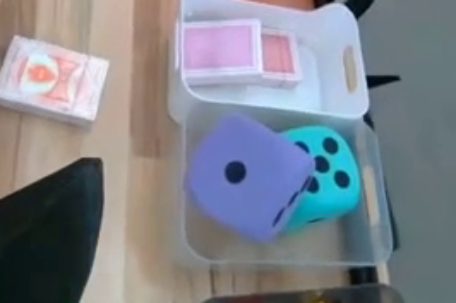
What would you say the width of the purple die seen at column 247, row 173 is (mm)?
86 millimetres
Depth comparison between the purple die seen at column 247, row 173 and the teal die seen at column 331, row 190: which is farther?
the teal die
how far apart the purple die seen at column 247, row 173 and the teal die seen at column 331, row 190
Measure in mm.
110 millimetres
